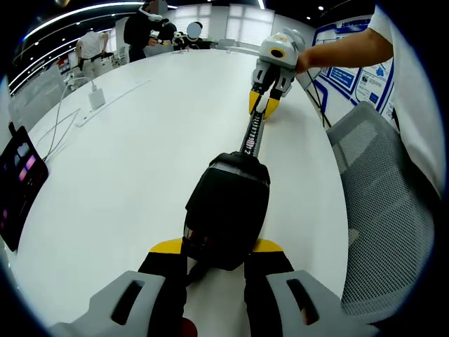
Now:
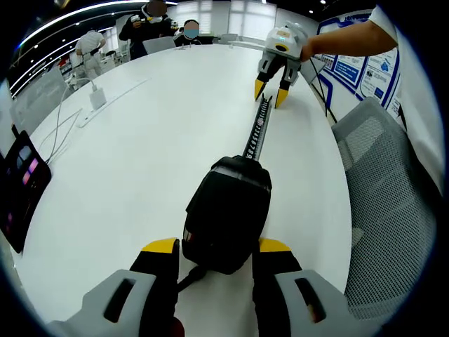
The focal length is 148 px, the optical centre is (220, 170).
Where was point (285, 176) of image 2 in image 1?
[281, 180]
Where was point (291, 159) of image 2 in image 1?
[286, 163]
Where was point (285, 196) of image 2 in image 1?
[280, 199]
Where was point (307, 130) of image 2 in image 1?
[302, 136]
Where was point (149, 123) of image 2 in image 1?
[148, 126]
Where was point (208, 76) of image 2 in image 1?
[206, 81]
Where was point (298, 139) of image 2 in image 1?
[293, 144]
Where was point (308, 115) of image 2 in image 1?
[303, 121]
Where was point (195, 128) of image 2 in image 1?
[193, 132]
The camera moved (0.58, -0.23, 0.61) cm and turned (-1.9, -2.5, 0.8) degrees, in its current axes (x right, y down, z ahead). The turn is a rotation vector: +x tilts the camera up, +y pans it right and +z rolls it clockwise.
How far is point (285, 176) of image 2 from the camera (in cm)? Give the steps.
Match in image 1: (281, 180)
Lens distortion: too large to triangulate
Depth ≈ 19.3 cm
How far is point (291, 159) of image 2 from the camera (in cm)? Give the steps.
Match in image 1: (286, 163)
Lens distortion: too large to triangulate
Depth ≈ 21.4 cm
